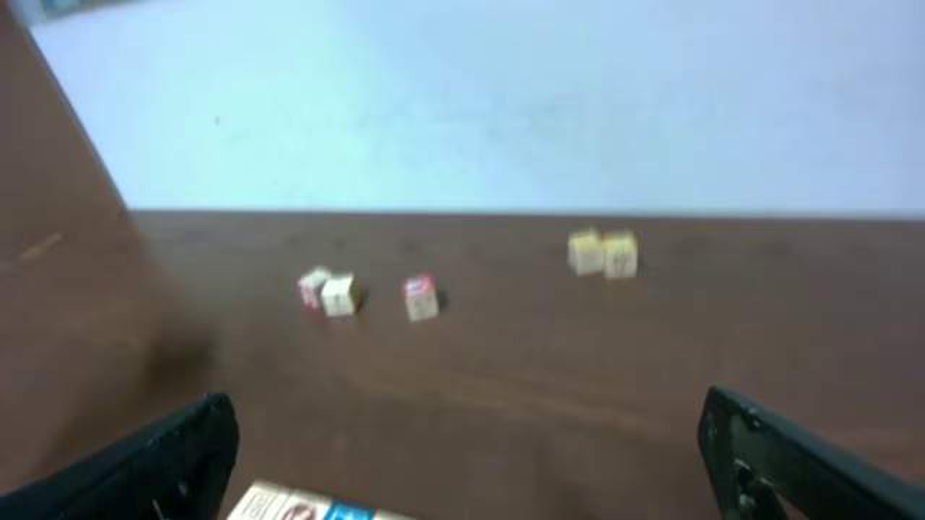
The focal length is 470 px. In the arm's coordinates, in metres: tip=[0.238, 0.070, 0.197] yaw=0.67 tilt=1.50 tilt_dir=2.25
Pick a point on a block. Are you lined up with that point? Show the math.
Block: pixel (422, 304)
Spot straight below the gripper: below the image
Gap right in the image ≈ -0.070 m
Gap up in the image ≈ 0.322 m
Image right, in the arm's axes = (cos(yaw), sin(yaw)) = (cos(0.67), sin(0.67)) = (0.784, 0.621)
Image up, in the arm's axes = (-sin(yaw), cos(yaw)) = (-0.621, 0.784)
Move = gap right × image right + gap up × image up = -0.070 × (0.784, 0.621) + 0.322 × (-0.621, 0.784) = (-0.255, 0.209) m
Goal = tip + move = (0.238, 0.070) + (-0.255, 0.209) = (-0.017, 0.279) m
Length of the move = √((-0.255)² + 0.209²) = 0.330 m
Lined up (within 0.02 m)? 0.330 ≥ 0.02, so no
